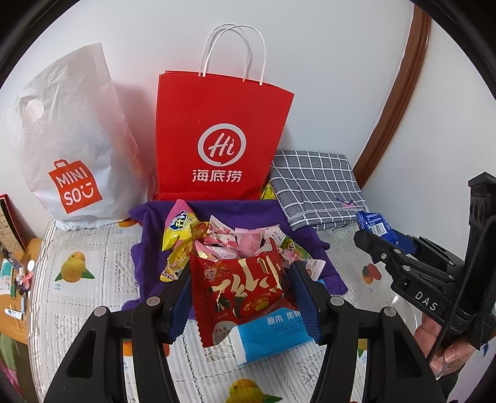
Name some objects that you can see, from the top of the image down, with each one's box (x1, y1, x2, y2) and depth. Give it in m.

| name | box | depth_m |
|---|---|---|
| red paper bag | [156, 25, 294, 200] | 0.298 |
| gray checkered cloth | [269, 151, 368, 230] | 0.480 |
| yellow snack packet | [260, 182, 277, 200] | 0.447 |
| yellow snack packet | [162, 199, 200, 251] | 0.287 |
| purple cloth | [123, 200, 348, 309] | 0.268 |
| pink candy packet | [204, 215, 238, 250] | 0.315 |
| yellow snack packet | [190, 221, 209, 240] | 0.312 |
| pink candy packet | [235, 228, 265, 258] | 0.342 |
| green snack packet | [281, 236, 312, 259] | 0.347 |
| yellow snack packet | [160, 240, 194, 282] | 0.227 |
| pink candy packet | [203, 245, 240, 259] | 0.257 |
| pink candy packet | [302, 259, 326, 281] | 0.275 |

